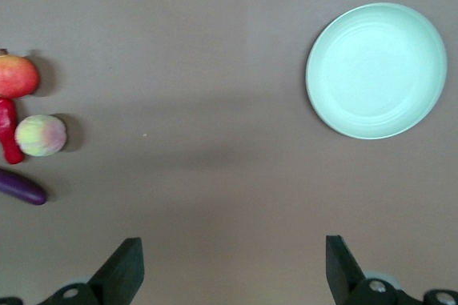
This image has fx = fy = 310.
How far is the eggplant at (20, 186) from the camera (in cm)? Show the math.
Real size ≈ 3.9 cm
Edges: (16, 197), (24, 178)
Apparent size = sqrt((24 - 16)^2 + (197 - 178)^2) = 21 px
Distance from the camera = focal length * real size / apparent size = 310 * 3.9 / 21 = 57.6 cm
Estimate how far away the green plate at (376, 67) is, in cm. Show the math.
Real size ≈ 22.7 cm
Edges: (307, 71), (446, 71)
Apparent size = 446 - 307 = 139 px
Distance from the camera = focal length * real size / apparent size = 310 * 22.7 / 139 = 50.6 cm
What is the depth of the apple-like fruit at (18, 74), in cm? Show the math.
Real size ≈ 7.3 cm
Edges: (18, 56), (18, 97)
Apparent size = 97 - 56 = 41 px
Distance from the camera = focal length * real size / apparent size = 310 * 7.3 / 41 = 55.2 cm
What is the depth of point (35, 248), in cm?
67.7
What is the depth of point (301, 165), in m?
0.581
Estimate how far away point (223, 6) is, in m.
0.533
